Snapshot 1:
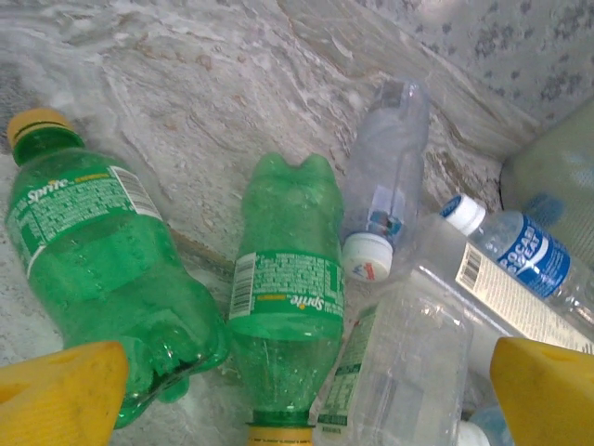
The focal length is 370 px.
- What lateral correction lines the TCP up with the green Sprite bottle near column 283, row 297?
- 1.0 cm to the left
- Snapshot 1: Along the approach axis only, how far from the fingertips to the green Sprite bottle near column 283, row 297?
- 6.6 cm
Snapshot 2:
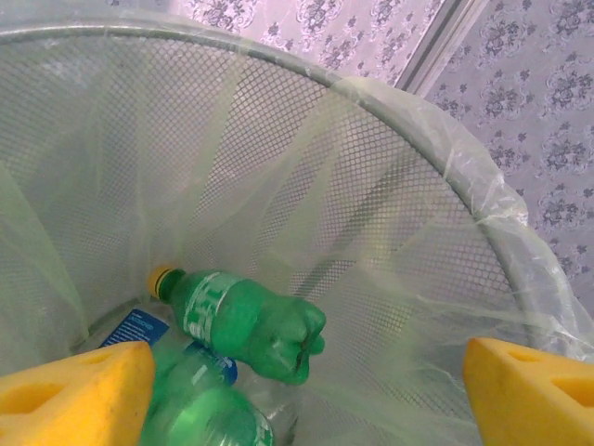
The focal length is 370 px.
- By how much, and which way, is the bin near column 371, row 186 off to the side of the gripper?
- 3.9 cm to the right
